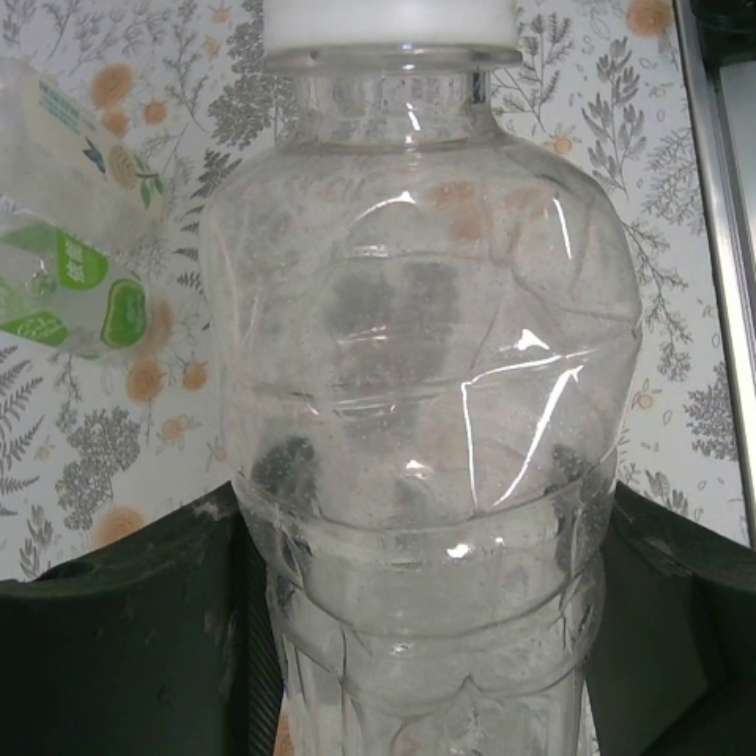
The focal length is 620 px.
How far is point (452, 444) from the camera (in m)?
0.072
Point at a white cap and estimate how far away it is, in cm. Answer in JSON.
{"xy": [298, 24], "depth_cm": 7.3}
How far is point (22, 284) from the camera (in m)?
0.329
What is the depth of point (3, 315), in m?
0.335
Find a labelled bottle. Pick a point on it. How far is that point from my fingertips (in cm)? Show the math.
Where the fingertips would meet: at (432, 457), depth ~ 14.9 cm
Labelled bottle: at (11, 274), depth ~ 32.5 cm
Forward = object depth - fingertip depth = 32.5 - 14.9 = 17.6 cm
Right of the fingertips ~ -22.2 cm
Down from the fingertips ~ -7.4 cm
Distance = sqrt(forward**2 + right**2 + down**2) = sqrt(17.6**2 + (-22.2)**2 + (-7.4)**2) = 29.3 cm
